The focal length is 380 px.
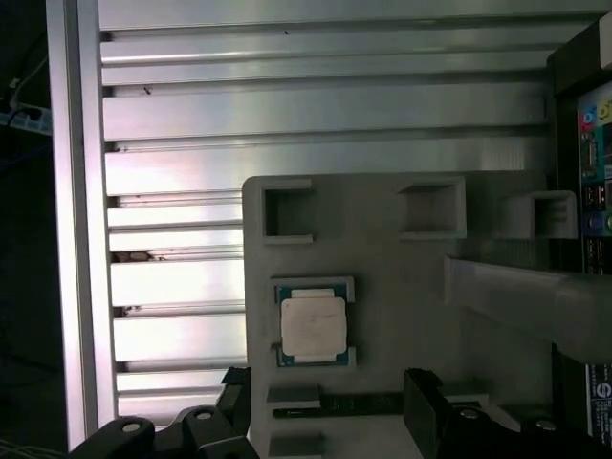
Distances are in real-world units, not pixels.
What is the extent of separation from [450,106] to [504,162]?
0.056 m

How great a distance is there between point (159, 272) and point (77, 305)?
0.063 metres

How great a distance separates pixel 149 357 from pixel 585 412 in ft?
1.009

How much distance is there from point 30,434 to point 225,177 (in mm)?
1240

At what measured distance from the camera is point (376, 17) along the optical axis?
270 millimetres

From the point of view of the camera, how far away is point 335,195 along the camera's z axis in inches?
10.41

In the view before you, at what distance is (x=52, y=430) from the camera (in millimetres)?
1065

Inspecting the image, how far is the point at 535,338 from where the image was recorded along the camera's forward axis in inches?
10.55

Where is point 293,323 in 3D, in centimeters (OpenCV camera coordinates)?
(-0.8, 5.9, 25.0)

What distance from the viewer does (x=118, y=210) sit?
0.885 ft

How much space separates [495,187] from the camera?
0.872 ft

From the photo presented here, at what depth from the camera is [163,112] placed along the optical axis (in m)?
0.269

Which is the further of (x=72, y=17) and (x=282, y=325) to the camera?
(x=72, y=17)

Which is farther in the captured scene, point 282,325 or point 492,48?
point 492,48

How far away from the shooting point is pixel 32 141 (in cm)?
102.9

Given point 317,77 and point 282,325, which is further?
point 317,77

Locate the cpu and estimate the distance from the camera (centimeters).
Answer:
(312, 323), 25.0 centimeters

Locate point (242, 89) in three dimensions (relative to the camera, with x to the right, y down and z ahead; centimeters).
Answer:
(-4.5, -10.4, 27.0)
